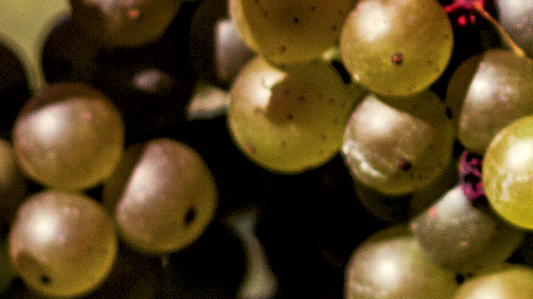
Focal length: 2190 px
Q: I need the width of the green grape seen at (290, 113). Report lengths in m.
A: 0.013 meters
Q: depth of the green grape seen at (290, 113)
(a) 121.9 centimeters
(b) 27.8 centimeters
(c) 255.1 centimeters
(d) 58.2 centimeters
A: b
